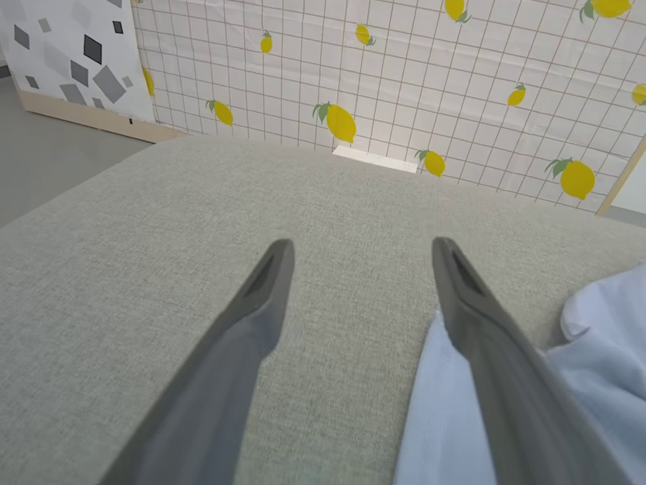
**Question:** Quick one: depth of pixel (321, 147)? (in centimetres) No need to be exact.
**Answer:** 94

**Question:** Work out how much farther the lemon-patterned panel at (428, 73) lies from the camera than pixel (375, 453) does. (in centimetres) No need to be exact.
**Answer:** 58

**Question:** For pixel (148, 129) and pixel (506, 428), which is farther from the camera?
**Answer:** pixel (148, 129)

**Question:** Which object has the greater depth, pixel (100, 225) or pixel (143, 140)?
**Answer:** pixel (143, 140)

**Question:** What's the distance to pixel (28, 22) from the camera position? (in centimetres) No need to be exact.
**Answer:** 98

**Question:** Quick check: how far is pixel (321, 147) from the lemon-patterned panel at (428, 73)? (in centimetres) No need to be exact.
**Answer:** 33

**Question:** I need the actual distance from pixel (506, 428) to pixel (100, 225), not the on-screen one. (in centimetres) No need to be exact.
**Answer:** 30

